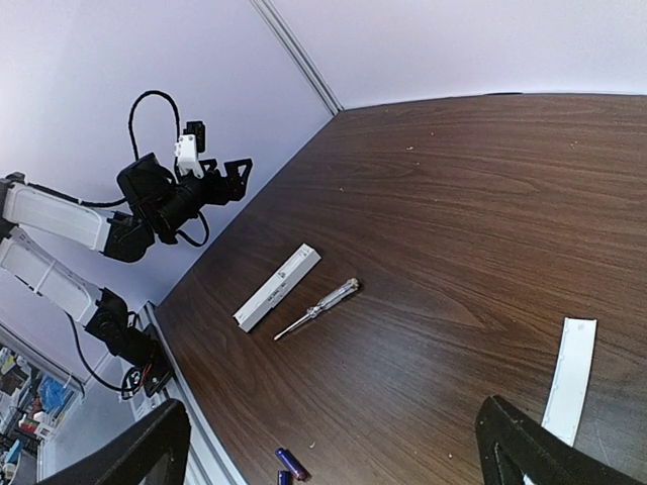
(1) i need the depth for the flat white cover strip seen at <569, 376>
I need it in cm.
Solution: approx. 20.9 centimeters
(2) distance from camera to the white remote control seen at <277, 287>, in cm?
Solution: approx. 46.7 centimeters
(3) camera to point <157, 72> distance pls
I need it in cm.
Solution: approx. 64.6 centimeters
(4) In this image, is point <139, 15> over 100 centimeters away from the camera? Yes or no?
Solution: no
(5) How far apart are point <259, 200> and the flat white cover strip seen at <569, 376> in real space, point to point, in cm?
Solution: approx. 68.1 centimeters
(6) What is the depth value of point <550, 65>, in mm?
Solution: approx. 442 millimeters
